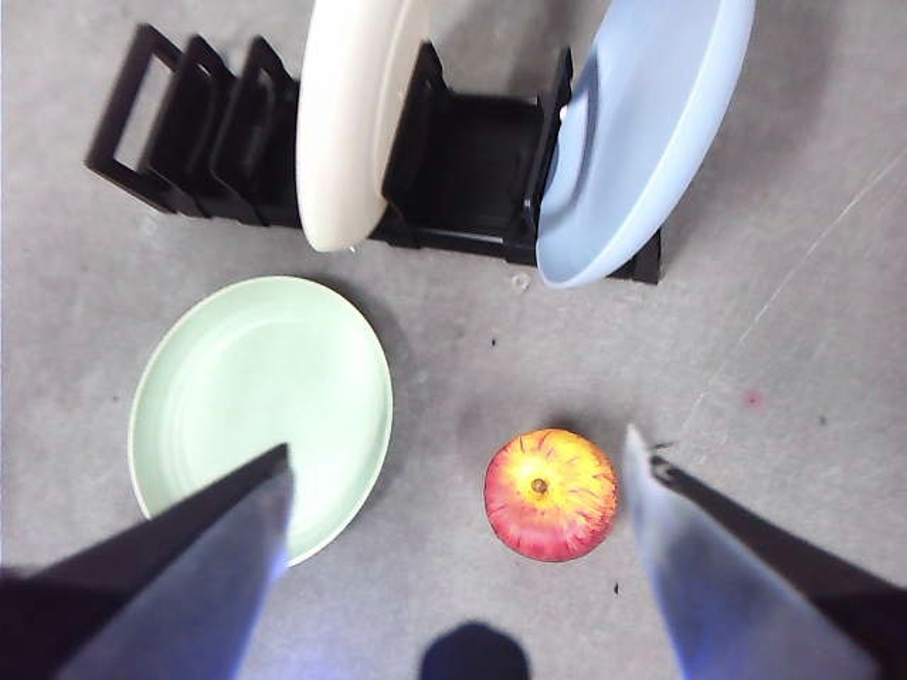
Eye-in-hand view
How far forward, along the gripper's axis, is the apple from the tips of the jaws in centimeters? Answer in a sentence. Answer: Moving straight along its axis, the tool tip reaches the level of the apple after 16.1 centimeters.
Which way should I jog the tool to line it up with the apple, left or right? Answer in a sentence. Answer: To bring the tool in line with the apple, nudge it right.
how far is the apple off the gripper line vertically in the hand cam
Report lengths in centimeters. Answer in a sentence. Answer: In the gripper's frame, the apple sits relative to its pointing line, up or down, at 12.2 centimeters down.
